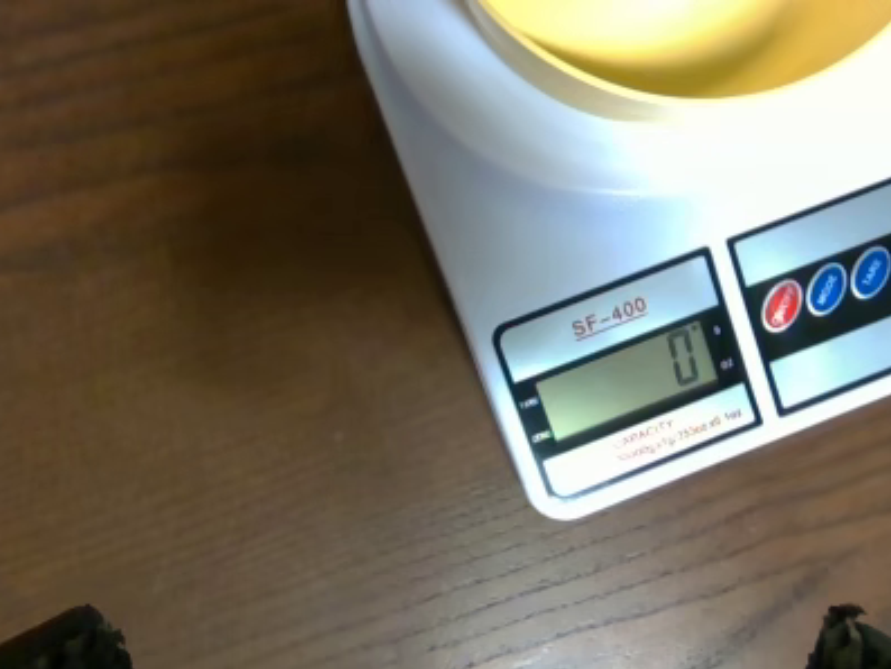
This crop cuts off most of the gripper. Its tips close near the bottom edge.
Is the scale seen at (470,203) at a distance of less than 2.9 inches from the tips of the gripper fingers? (Y/N)
N.
